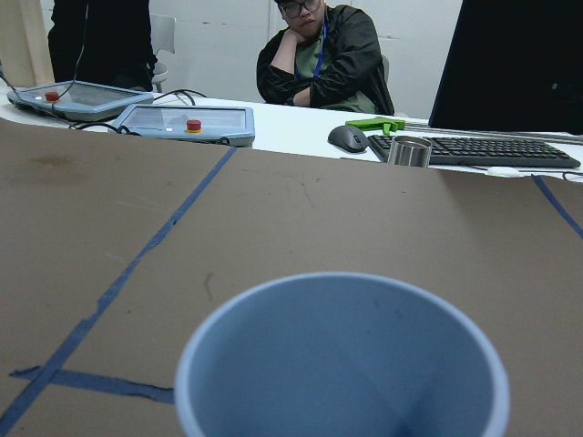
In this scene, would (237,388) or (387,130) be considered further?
(387,130)

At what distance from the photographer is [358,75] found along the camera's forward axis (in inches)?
60.04

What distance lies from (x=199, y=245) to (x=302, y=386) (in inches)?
8.98

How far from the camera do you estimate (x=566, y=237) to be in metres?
0.421

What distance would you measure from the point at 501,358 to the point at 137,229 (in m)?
0.304

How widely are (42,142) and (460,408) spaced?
593 mm

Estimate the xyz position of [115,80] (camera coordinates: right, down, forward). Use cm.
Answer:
(-63.2, -48.7, 149.9)

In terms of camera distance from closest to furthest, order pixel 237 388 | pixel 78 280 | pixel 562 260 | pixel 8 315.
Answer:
pixel 237 388 < pixel 8 315 < pixel 78 280 < pixel 562 260

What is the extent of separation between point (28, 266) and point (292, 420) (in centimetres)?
26.2

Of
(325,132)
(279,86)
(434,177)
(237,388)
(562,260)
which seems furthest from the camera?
(279,86)

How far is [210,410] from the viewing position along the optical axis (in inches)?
4.84

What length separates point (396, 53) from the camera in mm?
2274

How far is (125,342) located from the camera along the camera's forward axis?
259 millimetres

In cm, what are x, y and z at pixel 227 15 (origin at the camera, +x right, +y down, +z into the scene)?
(-35.7, -110.0, 230.0)

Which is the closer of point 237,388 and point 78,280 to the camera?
point 237,388

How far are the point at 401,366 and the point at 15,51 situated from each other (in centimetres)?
141.5

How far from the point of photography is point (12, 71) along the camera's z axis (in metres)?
1.202

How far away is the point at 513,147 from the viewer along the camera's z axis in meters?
0.958

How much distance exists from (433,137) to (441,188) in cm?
52.9

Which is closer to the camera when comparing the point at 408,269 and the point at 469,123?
the point at 408,269

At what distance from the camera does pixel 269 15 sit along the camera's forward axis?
2269 millimetres

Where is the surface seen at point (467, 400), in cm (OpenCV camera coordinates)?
(4.8, 5.1, 11.6)

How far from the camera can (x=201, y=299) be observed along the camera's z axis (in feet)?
0.983
